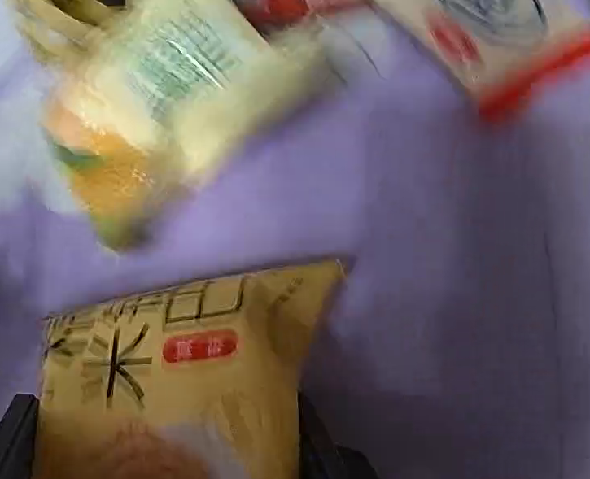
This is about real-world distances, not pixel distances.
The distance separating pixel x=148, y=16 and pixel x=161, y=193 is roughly 0.053 meters.
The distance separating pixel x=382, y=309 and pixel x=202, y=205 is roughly 0.060 meters.
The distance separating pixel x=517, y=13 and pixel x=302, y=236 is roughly 0.099 meters.
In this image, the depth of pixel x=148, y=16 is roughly 0.132 meters.
